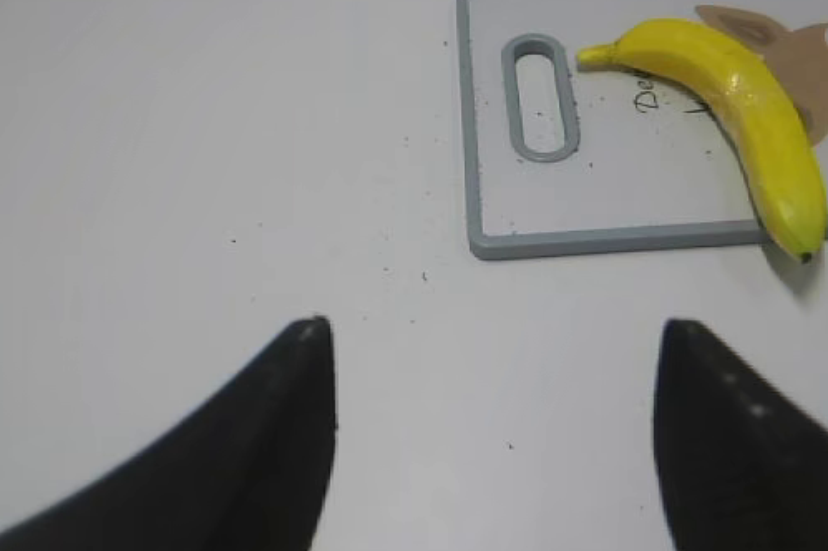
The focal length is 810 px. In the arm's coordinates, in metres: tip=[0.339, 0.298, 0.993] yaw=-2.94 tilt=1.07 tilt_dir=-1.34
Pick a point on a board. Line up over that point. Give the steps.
Board: at (491, 121)
Spot straight below the gripper: below the picture
Gap right in the picture ≈ -0.010 m
Gap up in the picture ≈ 0.282 m
Picture right, in the arm's axes = (cos(yaw), sin(yaw)) = (cos(-2.94), sin(-2.94)) = (-0.980, -0.200)
Picture up, in the arm's axes = (-sin(yaw), cos(yaw)) = (0.200, -0.980)
Move = gap right * picture right + gap up * picture up = -0.010 * (-0.980, -0.200) + 0.282 * (0.200, -0.980) = (0.066, -0.274) m
Target = tip + move = (0.339, 0.298) + (0.066, -0.274) = (0.405, 0.024) m
Length of the move = sqrt(0.066^2 + (-0.274)^2) = 0.282 m
Lined up already (within 0.02 m)? 0.282 >= 0.02, so no
